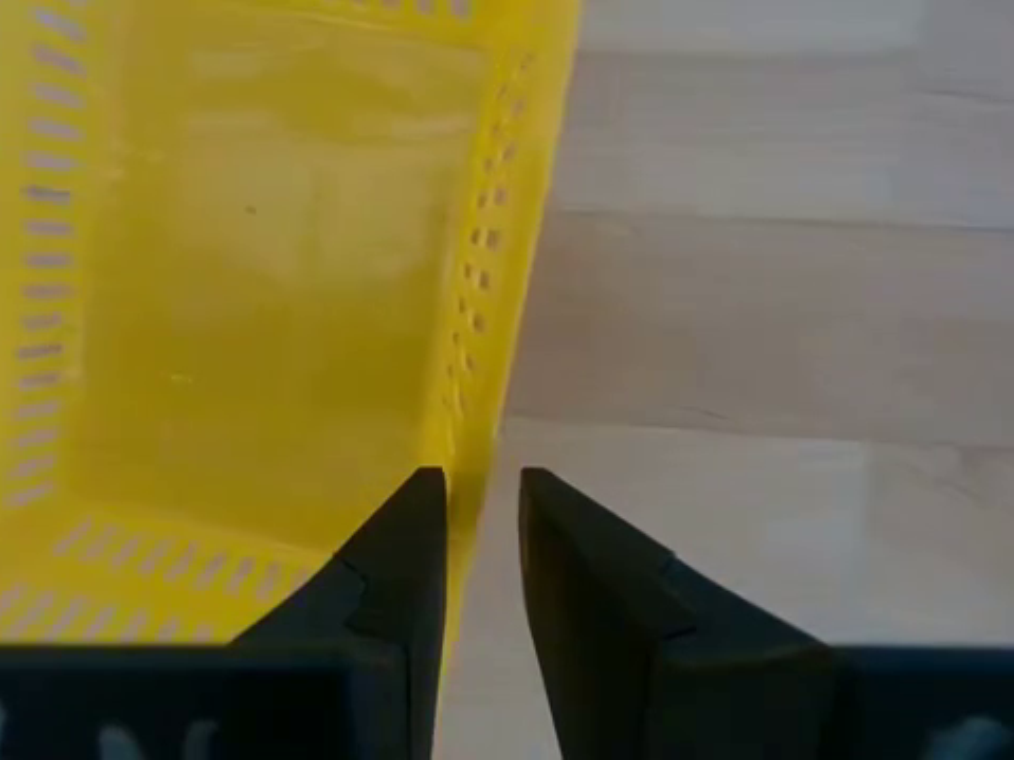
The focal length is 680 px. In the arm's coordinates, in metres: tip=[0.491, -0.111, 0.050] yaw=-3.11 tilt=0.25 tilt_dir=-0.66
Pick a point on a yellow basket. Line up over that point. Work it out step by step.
Yellow basket: pixel (183, 200)
Where the gripper would land: (513, 413)
Offset right in the image ~ -0.077 m
Offset up in the image ~ 0.048 m
Image right, in the arm's axes = (cos(yaw), sin(yaw)) = (cos(-3.11), sin(-3.11)) = (-1.000, -0.032)
Image up, in the arm's axes = (-sin(yaw), cos(yaw)) = (0.032, -1.000)
Move = offset right * image right + offset up * image up = -0.077 * (-1.000, -0.032) + 0.048 * (0.032, -1.000) = (0.079, -0.046) m
Target = tip + move = (0.491, -0.111) + (0.079, -0.046) = (0.570, -0.157) m
Length of the move = sqrt(0.079**2 + (-0.046)**2) = 0.091 m
Lined up already (within 0.02 m)? 0.091 >= 0.02, so no
